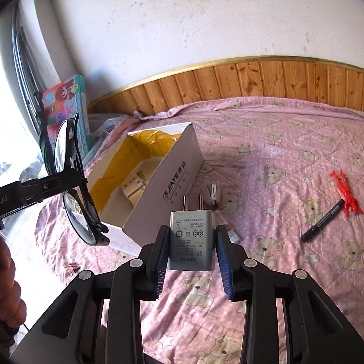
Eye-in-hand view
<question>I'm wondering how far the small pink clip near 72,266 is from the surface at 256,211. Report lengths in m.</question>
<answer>Just about 0.454 m.</answer>
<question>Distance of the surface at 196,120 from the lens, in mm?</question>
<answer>Approximately 678 mm.</answer>
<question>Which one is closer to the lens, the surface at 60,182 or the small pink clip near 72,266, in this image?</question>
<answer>The surface at 60,182 is in front.</answer>
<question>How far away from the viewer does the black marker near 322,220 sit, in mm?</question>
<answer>It's 230 mm away.</answer>
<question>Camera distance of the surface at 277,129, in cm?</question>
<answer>Approximately 48.8 cm.</answer>
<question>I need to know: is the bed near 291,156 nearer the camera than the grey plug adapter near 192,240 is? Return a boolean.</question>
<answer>false</answer>
